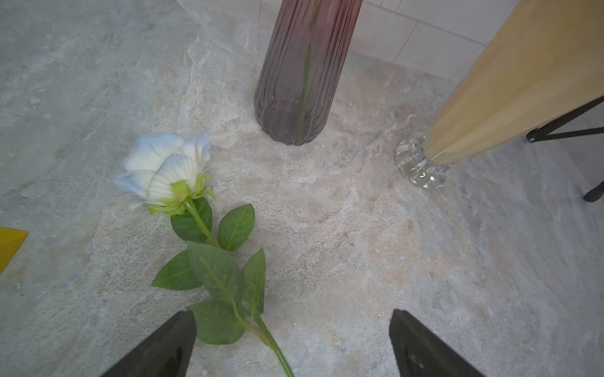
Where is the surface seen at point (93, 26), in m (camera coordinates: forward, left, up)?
(0.299, 0.283, 0.224)

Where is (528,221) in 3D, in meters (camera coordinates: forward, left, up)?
(0.354, -0.394, -0.040)

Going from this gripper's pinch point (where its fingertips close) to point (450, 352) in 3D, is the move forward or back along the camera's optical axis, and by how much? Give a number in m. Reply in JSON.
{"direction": "back", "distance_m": 0.029}

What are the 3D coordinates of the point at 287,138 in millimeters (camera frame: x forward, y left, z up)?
(284, 10, 72)

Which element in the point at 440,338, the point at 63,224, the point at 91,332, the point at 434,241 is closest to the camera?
the point at 91,332

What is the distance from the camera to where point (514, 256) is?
31.1cm

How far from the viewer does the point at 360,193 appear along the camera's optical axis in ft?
0.946

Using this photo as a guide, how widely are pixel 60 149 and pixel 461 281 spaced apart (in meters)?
0.474

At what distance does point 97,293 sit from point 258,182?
16.9 centimetres

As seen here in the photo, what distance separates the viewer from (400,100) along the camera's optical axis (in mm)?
421

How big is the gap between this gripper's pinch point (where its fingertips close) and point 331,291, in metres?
0.137

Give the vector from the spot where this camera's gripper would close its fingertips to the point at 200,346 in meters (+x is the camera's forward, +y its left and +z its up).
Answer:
(0.078, 0.077, -0.066)

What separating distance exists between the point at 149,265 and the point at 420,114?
49.0cm

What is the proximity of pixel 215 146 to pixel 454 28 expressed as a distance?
56.8 cm

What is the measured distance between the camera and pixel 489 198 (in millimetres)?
356

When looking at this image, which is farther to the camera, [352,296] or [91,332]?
[352,296]

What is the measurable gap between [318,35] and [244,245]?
20.3cm

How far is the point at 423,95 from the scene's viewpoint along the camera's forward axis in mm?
451

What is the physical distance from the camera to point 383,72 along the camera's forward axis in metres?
0.452

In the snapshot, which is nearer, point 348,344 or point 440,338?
point 348,344

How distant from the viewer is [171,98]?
0.909 ft

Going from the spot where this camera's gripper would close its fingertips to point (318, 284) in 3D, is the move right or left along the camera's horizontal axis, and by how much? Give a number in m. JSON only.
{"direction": "right", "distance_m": 0.024}

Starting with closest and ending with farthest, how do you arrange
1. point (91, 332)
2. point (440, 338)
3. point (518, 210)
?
point (91, 332) < point (440, 338) < point (518, 210)

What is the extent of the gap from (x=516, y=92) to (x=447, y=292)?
21.0 cm

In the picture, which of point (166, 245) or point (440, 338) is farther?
point (440, 338)

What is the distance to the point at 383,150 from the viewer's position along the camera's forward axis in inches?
13.42

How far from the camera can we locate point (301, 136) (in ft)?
0.919
